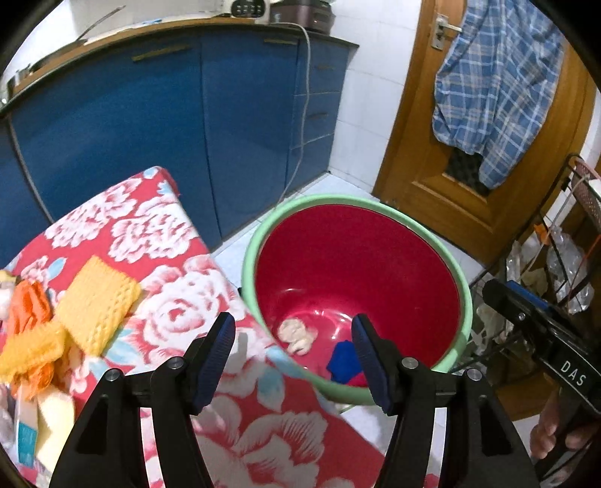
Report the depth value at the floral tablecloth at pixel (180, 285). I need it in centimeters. 17.6 cm
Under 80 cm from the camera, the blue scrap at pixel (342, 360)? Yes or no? Yes
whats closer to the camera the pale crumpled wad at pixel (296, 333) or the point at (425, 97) The pale crumpled wad at pixel (296, 333)
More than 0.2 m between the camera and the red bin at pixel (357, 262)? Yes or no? Yes
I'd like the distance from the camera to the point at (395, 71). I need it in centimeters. 70.6 cm
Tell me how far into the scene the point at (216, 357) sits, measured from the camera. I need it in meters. 0.089 m
